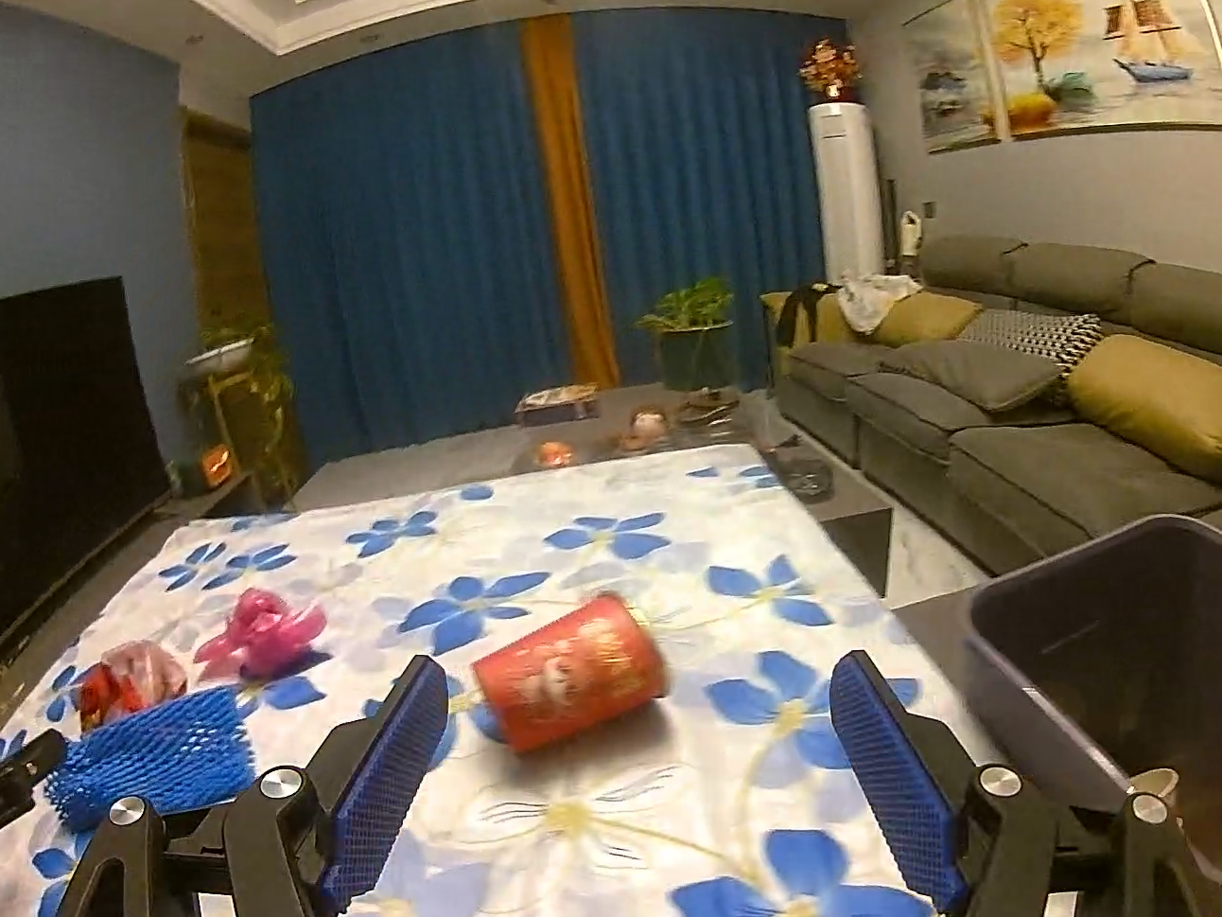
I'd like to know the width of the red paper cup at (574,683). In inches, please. Approx. 2.2 in.
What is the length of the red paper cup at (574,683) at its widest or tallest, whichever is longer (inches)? Approx. 3.3 in.
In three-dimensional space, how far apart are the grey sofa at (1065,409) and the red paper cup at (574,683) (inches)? Approx. 71.0 in.
